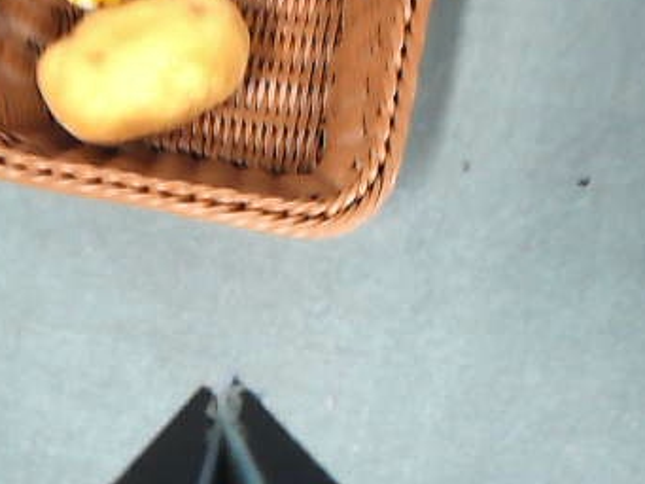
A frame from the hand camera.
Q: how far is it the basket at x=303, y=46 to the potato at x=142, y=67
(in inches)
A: ~3.7 inches
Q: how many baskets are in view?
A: There is one basket in view.
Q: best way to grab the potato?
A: Close the jaws across its narrower width near the middle, keeping clear of the basket wall.
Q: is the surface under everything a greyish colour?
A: Yes, it's a plain blue-grey surface.
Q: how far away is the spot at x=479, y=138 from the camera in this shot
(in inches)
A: ~16.3 inches
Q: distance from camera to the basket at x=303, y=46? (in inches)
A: ~16.0 inches
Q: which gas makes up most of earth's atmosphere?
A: Nitrogen
